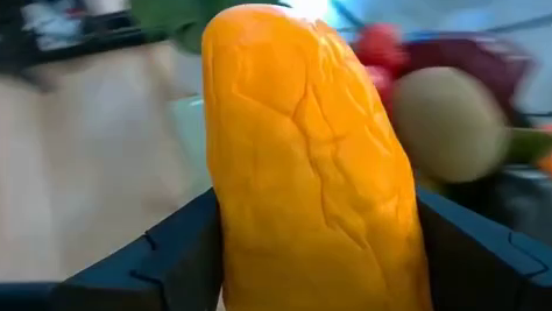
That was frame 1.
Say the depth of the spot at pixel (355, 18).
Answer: 90.4 inches or so.
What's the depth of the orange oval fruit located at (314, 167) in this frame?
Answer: The depth is 3.3 inches.
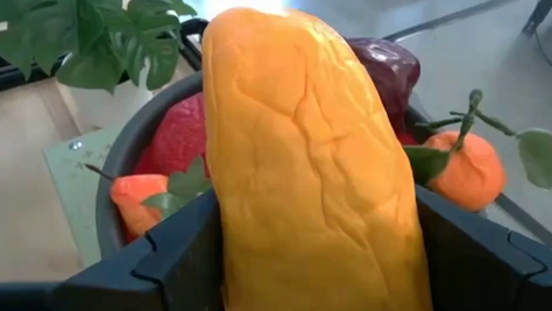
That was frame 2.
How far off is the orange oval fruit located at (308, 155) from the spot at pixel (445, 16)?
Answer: It's about 115.9 inches.
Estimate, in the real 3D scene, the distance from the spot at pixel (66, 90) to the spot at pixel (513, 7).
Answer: About 127.5 inches apart.
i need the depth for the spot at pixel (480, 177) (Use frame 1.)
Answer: The camera is 7.5 inches from the spot at pixel (480, 177).
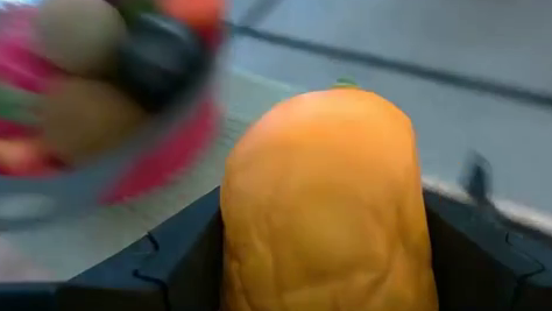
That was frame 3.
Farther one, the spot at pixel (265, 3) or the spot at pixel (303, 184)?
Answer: The farther one is the spot at pixel (265, 3).
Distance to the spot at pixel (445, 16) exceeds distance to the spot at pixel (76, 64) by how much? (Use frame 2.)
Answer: Depth difference is 88.8 inches.
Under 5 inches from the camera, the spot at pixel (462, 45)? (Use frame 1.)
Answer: No.
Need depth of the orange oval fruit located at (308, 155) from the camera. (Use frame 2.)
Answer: 3.3 inches, roughly.
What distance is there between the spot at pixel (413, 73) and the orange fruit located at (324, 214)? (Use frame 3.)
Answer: ~70.5 inches
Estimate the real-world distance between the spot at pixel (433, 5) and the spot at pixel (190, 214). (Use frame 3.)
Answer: roughly 88.5 inches
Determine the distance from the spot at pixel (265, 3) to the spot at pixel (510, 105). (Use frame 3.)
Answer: Best guess: 58.4 inches.
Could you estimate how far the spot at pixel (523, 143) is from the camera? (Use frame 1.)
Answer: Depth: 7.9 inches.
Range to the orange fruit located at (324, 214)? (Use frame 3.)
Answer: The depth is 3.0 inches.
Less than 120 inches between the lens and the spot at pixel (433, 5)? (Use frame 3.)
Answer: Yes.
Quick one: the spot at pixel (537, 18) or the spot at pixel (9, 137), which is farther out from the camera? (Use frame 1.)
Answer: Looks like the spot at pixel (537, 18).
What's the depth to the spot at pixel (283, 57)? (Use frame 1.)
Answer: About 3.5 inches.
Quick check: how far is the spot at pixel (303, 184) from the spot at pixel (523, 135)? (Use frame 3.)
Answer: roughly 63.9 inches
